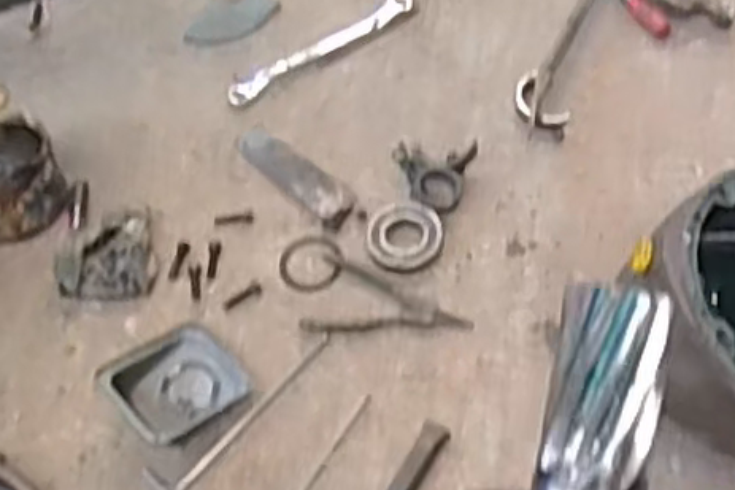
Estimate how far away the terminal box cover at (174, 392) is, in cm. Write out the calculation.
Endpoints: (127, 420), (232, 351)
Actual span ≈ 10.4 cm
Apparent span = √((232 − 127)² + (420 − 351)²) = 126 px
Focal length ≈ 1050 px
Depth = focal length × actual span ÷ apparent span = 1050 × 10.4 ÷ 126 = 86.7 cm
